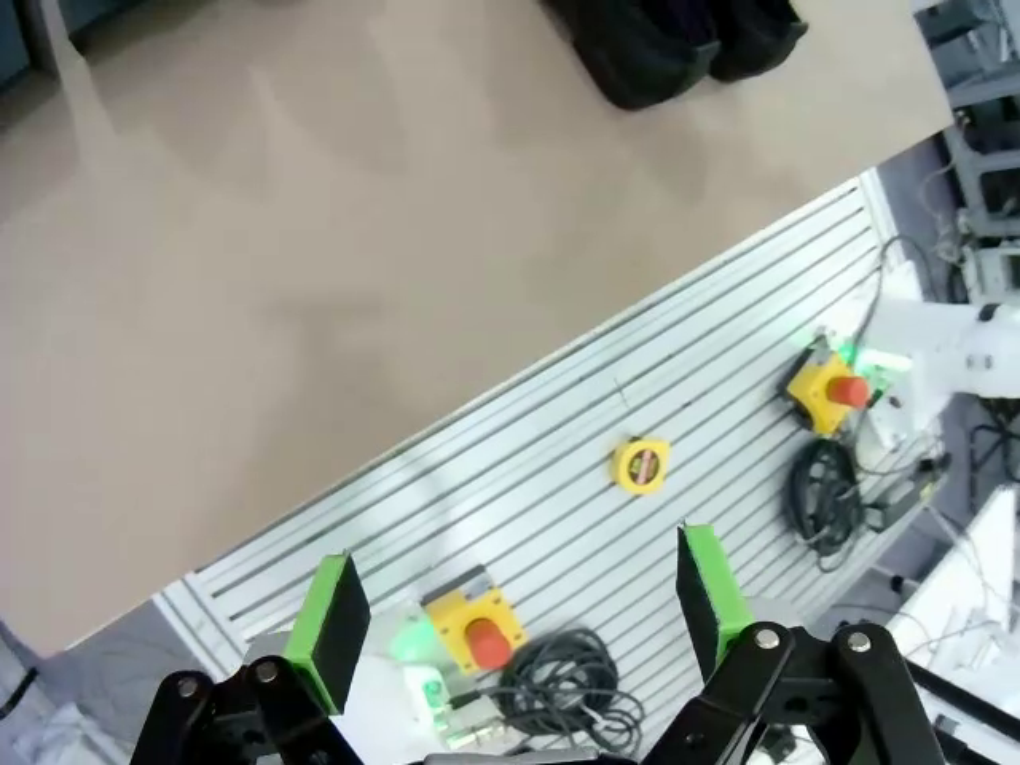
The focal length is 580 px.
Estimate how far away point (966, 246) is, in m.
1.92
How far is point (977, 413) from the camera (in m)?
2.08
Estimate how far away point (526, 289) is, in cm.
41.6
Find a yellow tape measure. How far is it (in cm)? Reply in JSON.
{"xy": [641, 464], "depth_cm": 60.1}
